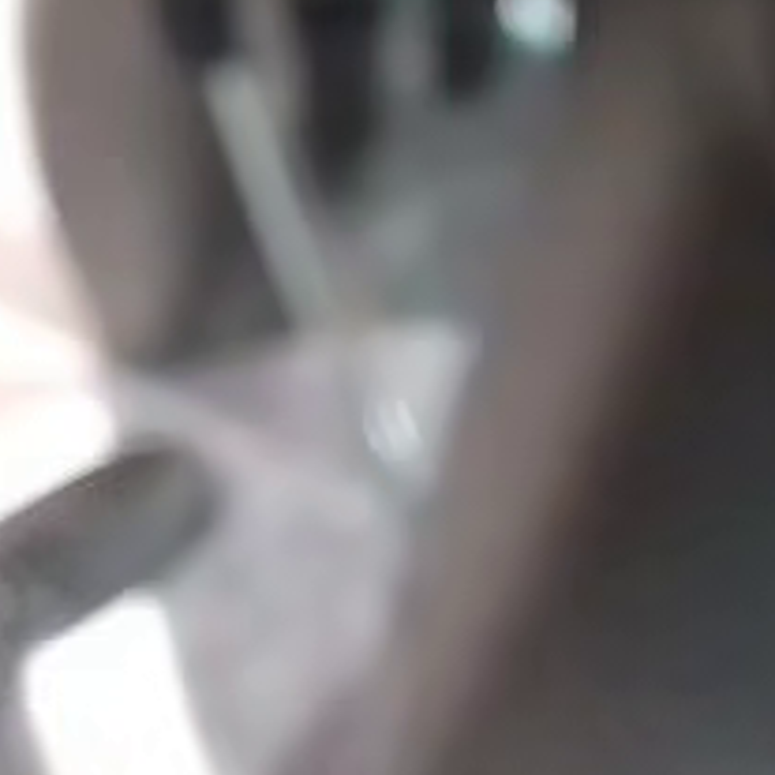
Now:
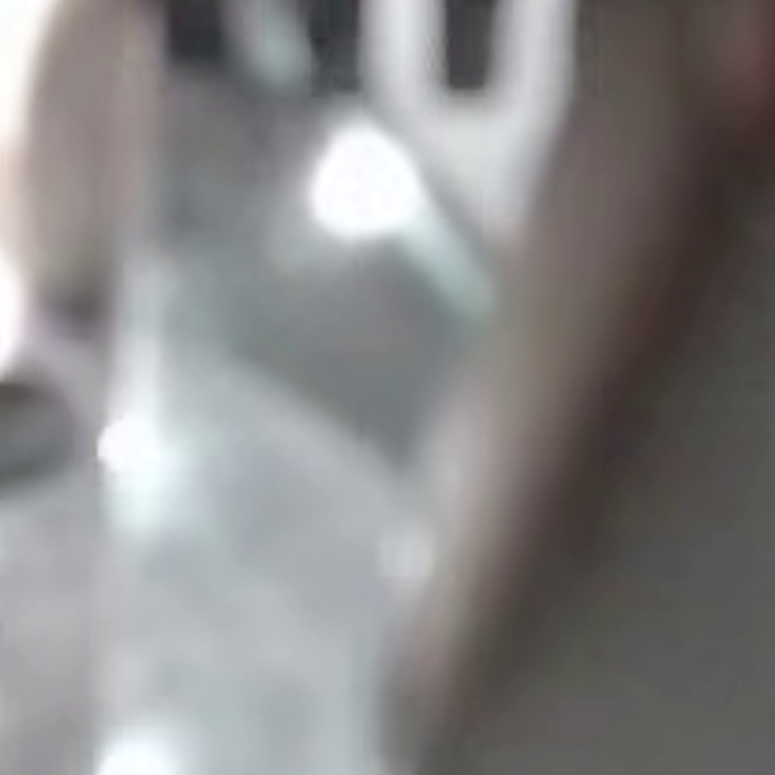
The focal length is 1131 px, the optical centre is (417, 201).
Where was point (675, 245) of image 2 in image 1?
on the gripper
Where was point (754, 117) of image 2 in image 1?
on the gripper
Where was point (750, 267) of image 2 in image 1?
on the gripper
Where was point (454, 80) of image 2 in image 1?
on the gripper
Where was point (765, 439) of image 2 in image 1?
on the gripper
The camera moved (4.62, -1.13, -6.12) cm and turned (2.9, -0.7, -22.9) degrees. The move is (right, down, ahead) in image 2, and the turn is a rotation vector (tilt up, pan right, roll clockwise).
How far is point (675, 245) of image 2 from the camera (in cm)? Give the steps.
Same point in image 1: it moves with the camera, so can't triangulate
Estimated depth ~ 6.4 cm
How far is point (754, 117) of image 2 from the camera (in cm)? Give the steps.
Same point in image 1: it moves with the camera, so can't triangulate
Estimated depth ~ 5.8 cm
